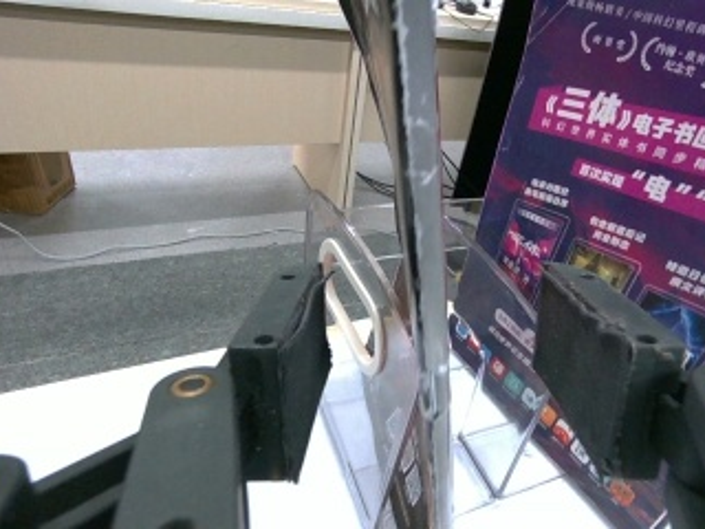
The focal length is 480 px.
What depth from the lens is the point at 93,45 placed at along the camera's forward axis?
1.187 meters

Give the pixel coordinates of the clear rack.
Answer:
(369,331)

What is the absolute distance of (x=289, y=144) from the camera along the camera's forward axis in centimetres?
153.9

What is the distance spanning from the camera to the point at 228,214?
1794mm

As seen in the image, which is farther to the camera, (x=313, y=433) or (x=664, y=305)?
(x=313, y=433)

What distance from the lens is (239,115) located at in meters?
1.420

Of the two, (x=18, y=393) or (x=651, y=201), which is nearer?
(x=651, y=201)

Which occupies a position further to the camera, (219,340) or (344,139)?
(344,139)

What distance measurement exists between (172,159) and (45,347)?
3.750 ft

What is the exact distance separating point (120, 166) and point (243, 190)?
509 mm

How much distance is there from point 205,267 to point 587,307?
1.518 m

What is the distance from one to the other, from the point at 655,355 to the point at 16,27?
1.418 meters

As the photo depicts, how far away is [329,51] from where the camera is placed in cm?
139.2

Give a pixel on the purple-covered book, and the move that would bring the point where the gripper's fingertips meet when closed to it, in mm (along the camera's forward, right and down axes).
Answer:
[675,166], offset (94, 129, -53)

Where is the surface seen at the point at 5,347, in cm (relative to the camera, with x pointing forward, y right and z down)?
(117.5, -80.1, 19.2)

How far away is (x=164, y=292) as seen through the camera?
1402mm

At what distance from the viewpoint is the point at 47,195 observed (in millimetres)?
1661

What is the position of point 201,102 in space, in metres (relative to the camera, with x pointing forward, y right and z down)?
(1.357, -0.413, -0.448)

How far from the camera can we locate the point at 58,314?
1284 millimetres
